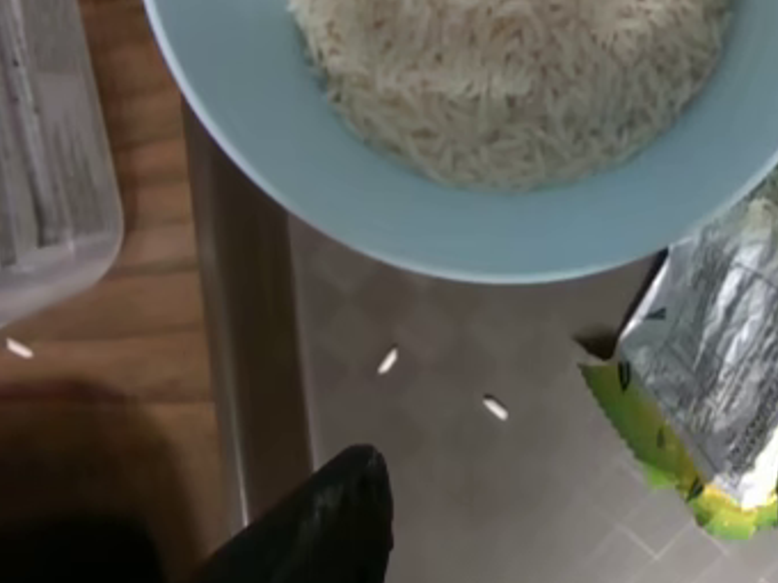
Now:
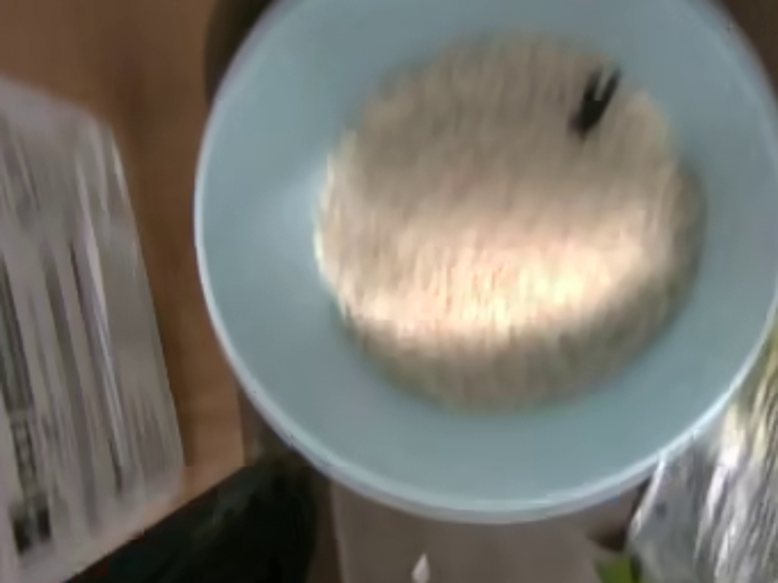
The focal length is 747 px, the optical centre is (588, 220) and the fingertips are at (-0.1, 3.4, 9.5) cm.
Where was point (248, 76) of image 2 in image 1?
out of view
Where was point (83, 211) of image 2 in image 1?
out of view
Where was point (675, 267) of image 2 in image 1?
[703, 45]
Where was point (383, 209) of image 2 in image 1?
out of view
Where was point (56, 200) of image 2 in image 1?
out of view
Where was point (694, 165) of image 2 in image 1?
out of view
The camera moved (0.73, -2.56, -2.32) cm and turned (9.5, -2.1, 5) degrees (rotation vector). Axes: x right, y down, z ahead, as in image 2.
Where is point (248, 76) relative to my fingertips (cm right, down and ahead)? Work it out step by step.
In image 1: out of view, so can't triangulate
Estimated depth ≈ 15.5 cm
Right of the camera = (x - centre x) * depth / focal length = (248 - 588) * 15.5 / 747 = -7.1 cm
Down from the camera = (y - centre y) * depth / focal length = (76 - 220) * 15.5 / 747 = -3.0 cm
From the fingertips = (right, down, depth) - fingertips = (-7.1, -3.0, 15.5) - (-0.1, 3.4, 9.5) = (-7.0, -6.4, 6.0) cm
Between the fingers? no
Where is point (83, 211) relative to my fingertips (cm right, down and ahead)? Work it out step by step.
In image 1: out of view, so can't triangulate
Estimated depth ≈ 17.3 cm
Right of the camera = (x - centre x) * depth / focal length = (83 - 588) * 17.3 / 747 = -11.7 cm
Down from the camera = (y - centre y) * depth / focal length = (211 - 220) * 17.3 / 747 = -0.2 cm
From the fingertips = (right, down, depth) - fingertips = (-11.7, -0.2, 17.3) - (-0.1, 3.4, 9.5) = (-11.6, -3.6, 7.8) cm
Between the fingers? no
